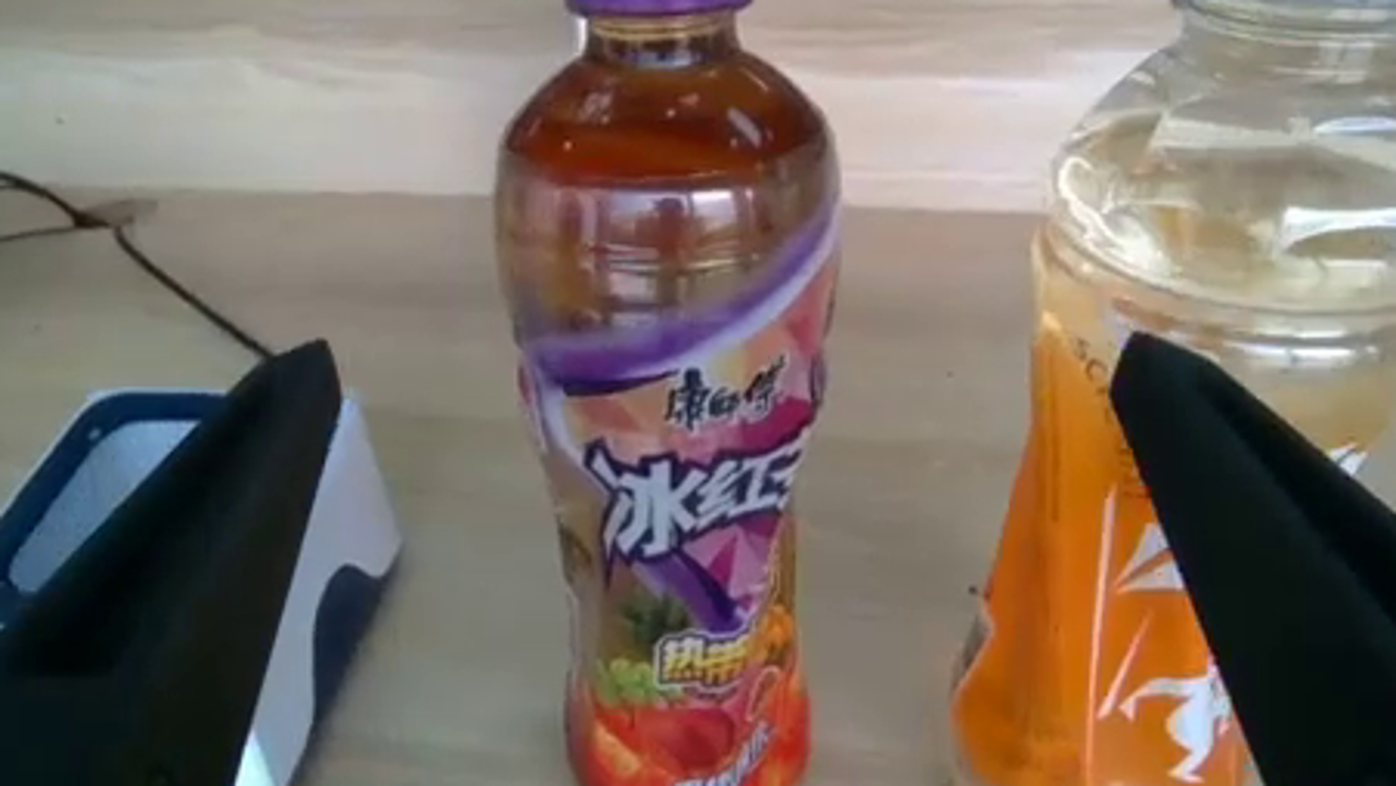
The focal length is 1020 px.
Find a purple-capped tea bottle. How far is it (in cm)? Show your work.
Location: (670, 382)
Edge pixels: (518, 363), (824, 363)
Size in the image = 824 − 518 = 306 px
Actual size ≈ 5.4 cm
Distance from the camera = focal length × actual size / size in the image = 1020 × 5.4 / 306 = 18.0 cm
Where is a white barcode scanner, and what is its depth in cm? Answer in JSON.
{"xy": [345, 530], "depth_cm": 29.5}
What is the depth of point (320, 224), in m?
0.56
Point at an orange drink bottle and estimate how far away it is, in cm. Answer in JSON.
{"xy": [1084, 598], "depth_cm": 20.2}
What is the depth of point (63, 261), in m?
0.54
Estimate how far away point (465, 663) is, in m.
0.30
